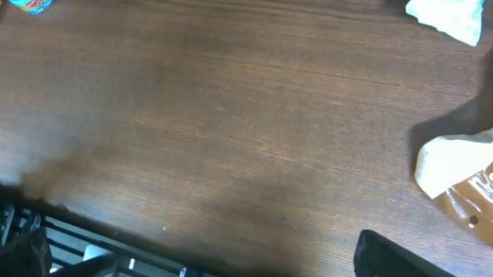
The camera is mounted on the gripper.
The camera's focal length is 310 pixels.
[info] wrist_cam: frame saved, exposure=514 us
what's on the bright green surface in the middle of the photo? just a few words the surface is brown, and its middle is empty
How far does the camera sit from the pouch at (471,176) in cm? Roughly 27.6 centimetres.
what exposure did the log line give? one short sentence the exposure was 514 us.
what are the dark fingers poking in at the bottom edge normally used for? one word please gripping
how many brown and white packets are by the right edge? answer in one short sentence there is one brown and white packet by the right edge.
